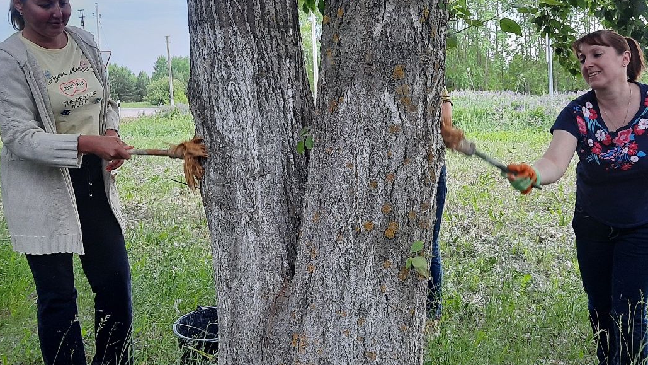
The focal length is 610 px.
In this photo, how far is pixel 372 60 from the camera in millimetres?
1928

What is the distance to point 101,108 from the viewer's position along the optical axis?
2.83 m

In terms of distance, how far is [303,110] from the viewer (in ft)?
7.48

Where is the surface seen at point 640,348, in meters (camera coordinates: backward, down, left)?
(-2.49, 0.69, -1.31)

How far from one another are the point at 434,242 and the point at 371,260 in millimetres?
1397

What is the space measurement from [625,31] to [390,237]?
146 centimetres

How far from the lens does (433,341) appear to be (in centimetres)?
293

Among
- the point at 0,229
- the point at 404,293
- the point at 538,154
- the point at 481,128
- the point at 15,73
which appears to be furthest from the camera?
the point at 481,128

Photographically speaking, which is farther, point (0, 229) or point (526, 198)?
point (526, 198)

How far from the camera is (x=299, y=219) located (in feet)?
7.44

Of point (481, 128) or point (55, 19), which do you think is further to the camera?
point (481, 128)

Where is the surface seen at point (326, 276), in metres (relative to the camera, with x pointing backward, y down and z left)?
(-2.05, 0.31, -0.01)

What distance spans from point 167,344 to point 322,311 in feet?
4.87

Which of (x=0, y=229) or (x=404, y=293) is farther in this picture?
(x=0, y=229)

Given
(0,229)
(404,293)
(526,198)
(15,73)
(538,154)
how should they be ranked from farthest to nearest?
1. (538,154)
2. (526,198)
3. (0,229)
4. (15,73)
5. (404,293)

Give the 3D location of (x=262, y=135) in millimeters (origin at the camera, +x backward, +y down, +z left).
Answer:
(-2215, -171, 222)

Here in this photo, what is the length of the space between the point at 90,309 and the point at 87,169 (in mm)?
1578

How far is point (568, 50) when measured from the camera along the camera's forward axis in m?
3.42

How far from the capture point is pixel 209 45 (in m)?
2.21

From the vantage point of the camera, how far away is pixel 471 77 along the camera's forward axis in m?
45.1

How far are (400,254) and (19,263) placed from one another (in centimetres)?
352

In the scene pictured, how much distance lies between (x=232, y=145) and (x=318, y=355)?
797 mm

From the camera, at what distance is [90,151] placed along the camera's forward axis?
241 cm
